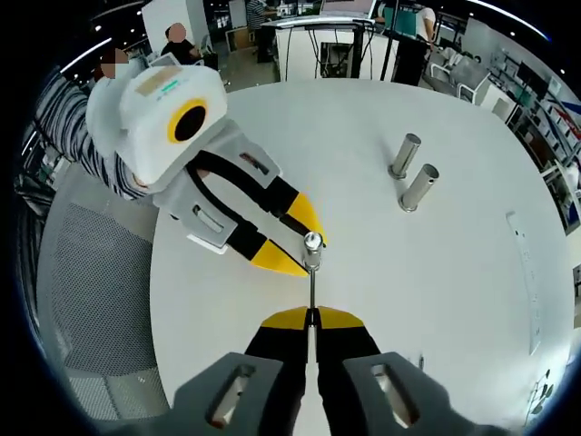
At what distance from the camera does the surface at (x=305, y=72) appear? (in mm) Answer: About 1441 mm.
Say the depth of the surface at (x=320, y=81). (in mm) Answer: Around 369 mm.
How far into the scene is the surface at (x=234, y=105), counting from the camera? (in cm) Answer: Its depth is about 32.8 cm.
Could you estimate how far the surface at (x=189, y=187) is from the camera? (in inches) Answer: Roughly 4.5 in from the viewpoint.
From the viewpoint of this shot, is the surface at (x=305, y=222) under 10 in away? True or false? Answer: true
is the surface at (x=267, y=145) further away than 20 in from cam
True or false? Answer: false
